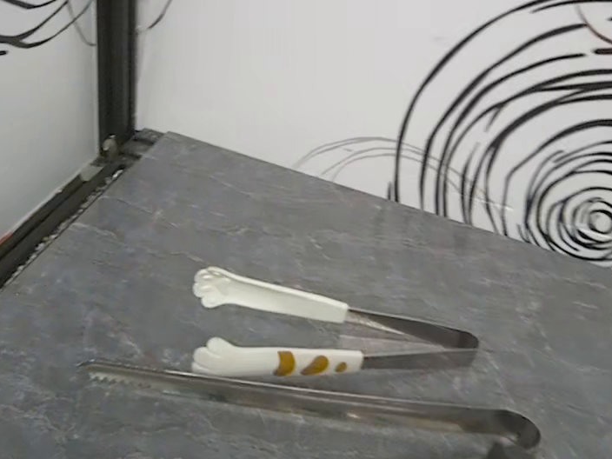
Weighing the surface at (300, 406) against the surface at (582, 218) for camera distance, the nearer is the surface at (300, 406).
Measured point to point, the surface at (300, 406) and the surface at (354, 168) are 10.1 inches apart.
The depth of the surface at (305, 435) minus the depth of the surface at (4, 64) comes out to -2.4 inches.
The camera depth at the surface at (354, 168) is 21.7 inches.
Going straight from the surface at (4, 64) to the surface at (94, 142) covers 6.2 inches.
